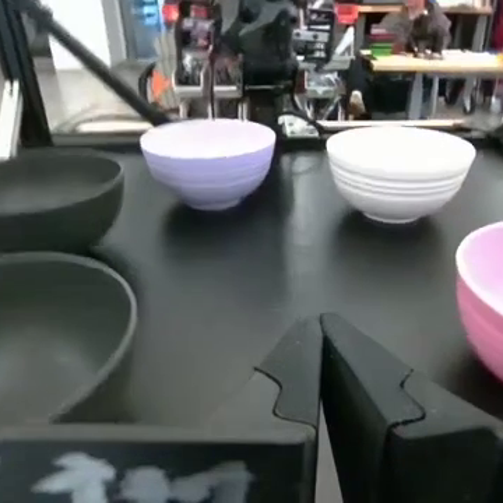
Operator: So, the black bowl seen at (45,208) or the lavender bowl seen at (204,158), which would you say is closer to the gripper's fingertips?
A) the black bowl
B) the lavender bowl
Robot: A
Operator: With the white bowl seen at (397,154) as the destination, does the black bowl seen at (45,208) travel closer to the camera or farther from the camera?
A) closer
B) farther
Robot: B
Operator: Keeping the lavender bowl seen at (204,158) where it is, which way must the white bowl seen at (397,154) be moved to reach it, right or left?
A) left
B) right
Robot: A
